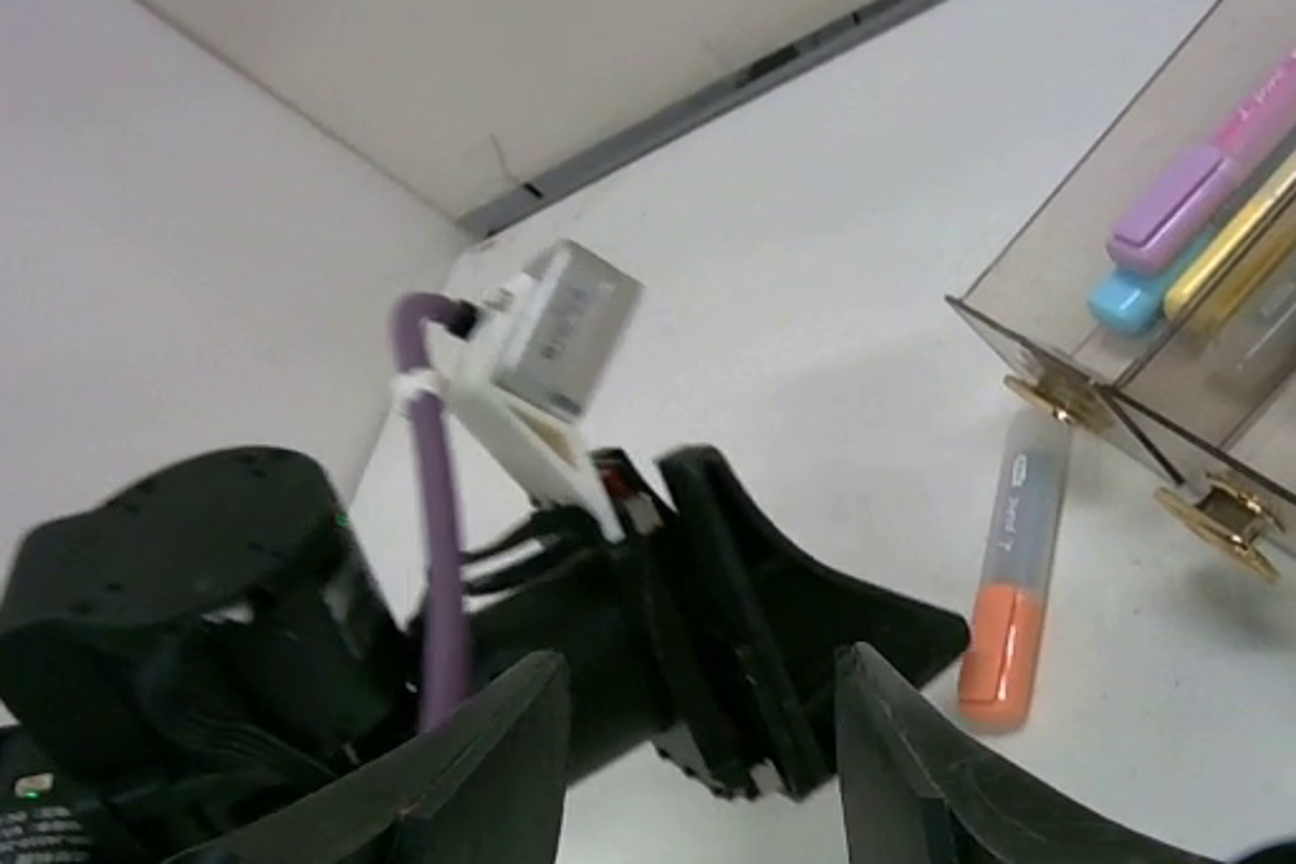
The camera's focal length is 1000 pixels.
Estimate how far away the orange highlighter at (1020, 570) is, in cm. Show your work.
Physical size ≈ 2.2 cm
Endpoints: (983, 564), (1046, 575)
Apparent size = sqrt((1046 - 983)^2 + (575 - 564)^2) = 64 px
Distance from the camera = focal length * physical size / apparent size = 1000 * 2.2 / 64 = 34.4 cm
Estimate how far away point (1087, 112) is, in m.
0.435
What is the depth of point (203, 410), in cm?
76.3
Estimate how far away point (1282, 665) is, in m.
0.279
